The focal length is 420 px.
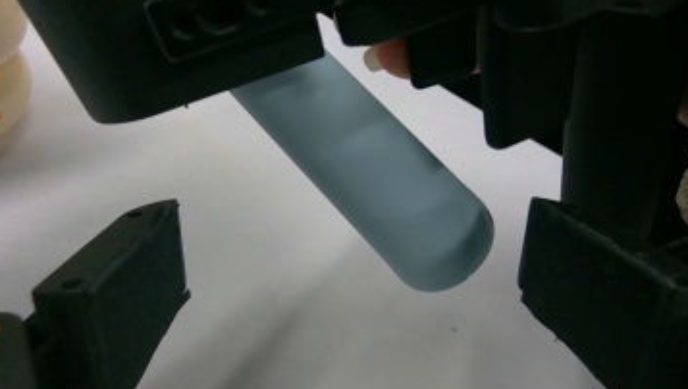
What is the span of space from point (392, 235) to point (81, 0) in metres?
0.081

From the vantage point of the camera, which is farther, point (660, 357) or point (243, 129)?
point (243, 129)

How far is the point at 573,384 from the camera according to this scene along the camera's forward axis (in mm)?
213

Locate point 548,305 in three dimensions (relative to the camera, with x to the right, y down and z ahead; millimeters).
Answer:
(43, 23, 90)

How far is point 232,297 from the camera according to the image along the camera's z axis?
17.4 centimetres

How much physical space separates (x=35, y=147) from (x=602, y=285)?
22.3 cm

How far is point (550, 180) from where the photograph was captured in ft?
1.215

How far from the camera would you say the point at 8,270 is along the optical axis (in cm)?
14.4

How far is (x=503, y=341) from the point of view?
0.215 m

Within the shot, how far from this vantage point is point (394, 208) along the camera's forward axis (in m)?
0.107

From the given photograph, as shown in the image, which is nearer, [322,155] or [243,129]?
[322,155]

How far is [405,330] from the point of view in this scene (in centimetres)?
19.7

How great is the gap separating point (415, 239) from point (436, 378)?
0.105 meters

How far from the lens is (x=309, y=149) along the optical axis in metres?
0.108

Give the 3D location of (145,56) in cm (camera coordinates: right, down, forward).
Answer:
(-3.4, -2.3, 6.9)

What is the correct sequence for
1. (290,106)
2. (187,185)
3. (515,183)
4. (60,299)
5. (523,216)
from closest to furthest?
(60,299)
(290,106)
(187,185)
(523,216)
(515,183)

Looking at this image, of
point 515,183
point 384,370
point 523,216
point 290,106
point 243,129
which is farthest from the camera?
point 515,183

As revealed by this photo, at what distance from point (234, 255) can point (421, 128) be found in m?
0.215

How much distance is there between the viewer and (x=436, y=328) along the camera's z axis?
0.672ft

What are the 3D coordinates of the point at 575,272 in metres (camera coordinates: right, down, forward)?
(0.044, 0.015, 0.082)

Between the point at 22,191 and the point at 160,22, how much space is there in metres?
0.149

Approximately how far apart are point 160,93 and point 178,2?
0.61 inches

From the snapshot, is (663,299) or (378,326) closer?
(663,299)
